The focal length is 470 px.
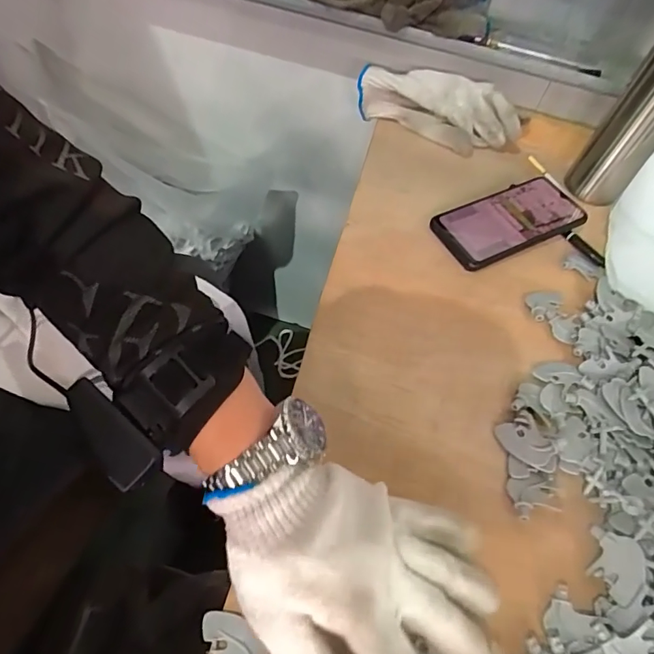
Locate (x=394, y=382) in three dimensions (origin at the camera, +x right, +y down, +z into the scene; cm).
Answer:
(5.7, 4.6, 39.4)

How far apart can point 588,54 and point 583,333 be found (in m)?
0.41

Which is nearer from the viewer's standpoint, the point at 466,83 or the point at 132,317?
the point at 132,317

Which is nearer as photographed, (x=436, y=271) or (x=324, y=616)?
(x=324, y=616)

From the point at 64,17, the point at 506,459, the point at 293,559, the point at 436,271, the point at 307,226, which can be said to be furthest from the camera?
the point at 307,226

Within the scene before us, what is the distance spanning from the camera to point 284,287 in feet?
3.33

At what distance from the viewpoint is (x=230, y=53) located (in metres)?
0.64

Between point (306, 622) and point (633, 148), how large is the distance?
0.58 m

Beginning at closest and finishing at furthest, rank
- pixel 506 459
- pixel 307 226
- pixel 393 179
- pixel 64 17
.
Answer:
pixel 506 459, pixel 393 179, pixel 64 17, pixel 307 226

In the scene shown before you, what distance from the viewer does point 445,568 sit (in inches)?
11.52

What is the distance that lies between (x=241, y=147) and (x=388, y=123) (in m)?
0.27

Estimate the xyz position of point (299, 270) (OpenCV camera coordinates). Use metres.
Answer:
(-0.055, -0.115, 0.959)

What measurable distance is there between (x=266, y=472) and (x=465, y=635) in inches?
5.96

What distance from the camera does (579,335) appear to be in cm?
43.9

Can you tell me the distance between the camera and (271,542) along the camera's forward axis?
0.26 meters

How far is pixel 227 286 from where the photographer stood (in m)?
1.06

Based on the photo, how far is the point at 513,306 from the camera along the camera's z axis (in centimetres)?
46.2

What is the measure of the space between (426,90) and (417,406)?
16.03 inches

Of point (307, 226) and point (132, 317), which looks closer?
point (132, 317)

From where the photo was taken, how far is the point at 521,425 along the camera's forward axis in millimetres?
377

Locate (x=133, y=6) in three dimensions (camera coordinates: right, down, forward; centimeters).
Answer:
(-25.4, -42.1, 61.9)

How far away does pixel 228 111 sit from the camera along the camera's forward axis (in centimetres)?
70.9

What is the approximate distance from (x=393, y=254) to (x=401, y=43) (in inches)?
11.39
